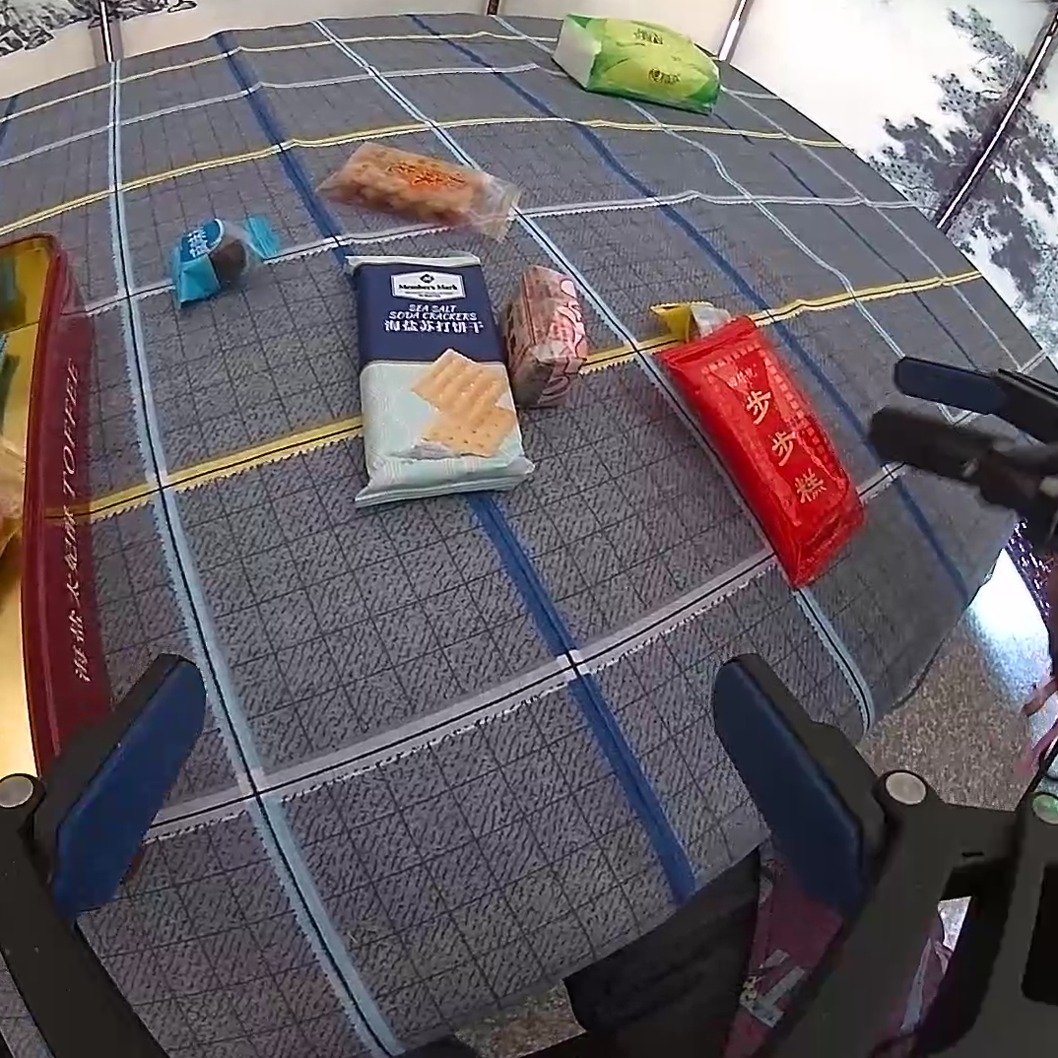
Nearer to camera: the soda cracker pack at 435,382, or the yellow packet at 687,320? The soda cracker pack
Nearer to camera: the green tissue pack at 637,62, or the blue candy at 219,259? The blue candy
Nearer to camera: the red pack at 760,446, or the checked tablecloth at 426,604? The checked tablecloth
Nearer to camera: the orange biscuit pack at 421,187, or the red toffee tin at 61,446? The red toffee tin
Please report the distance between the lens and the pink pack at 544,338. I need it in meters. About 0.218 m
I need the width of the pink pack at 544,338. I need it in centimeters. About 3.2 cm
